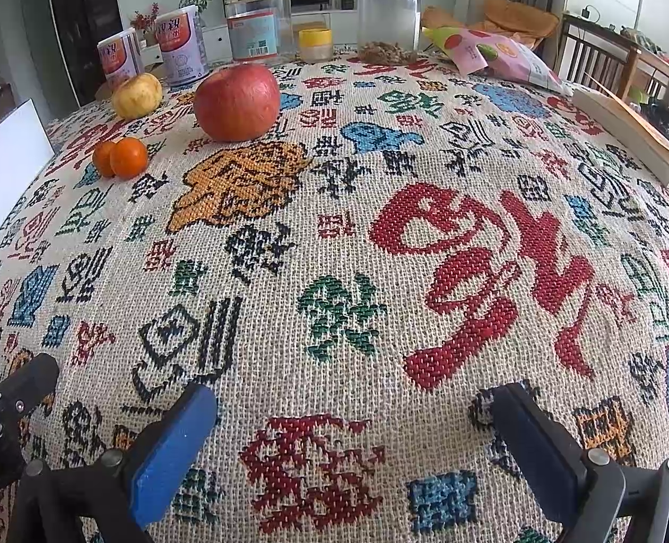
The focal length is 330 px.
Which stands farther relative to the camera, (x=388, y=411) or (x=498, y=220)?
(x=498, y=220)

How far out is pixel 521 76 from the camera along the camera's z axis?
32.2cm

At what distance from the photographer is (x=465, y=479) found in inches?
3.30

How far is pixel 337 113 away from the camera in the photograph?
0.249m

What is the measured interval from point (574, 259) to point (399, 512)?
15.0 cm

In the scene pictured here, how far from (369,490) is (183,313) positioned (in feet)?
0.336

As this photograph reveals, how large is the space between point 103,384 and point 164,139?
22.3 centimetres

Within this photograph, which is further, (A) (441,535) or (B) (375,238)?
(B) (375,238)

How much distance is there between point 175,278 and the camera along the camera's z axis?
0.145m

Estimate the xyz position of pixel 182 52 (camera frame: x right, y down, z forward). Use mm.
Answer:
(-207, -298, 333)

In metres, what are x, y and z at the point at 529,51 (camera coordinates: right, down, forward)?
(0.276, -0.332, 0.334)

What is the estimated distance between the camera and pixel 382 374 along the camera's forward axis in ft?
0.362

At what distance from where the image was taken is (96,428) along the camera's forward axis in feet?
0.318

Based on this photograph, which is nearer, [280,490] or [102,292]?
[280,490]

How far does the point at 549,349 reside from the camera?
0.110 meters

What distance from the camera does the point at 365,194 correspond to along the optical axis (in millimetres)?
175

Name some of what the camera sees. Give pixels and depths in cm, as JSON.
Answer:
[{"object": "yellow fruit", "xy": [138, 95], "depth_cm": 28.3}, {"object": "oranges", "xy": [128, 157], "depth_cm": 19.7}, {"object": "apple", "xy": [237, 101], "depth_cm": 19.1}]

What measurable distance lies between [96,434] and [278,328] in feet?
0.305
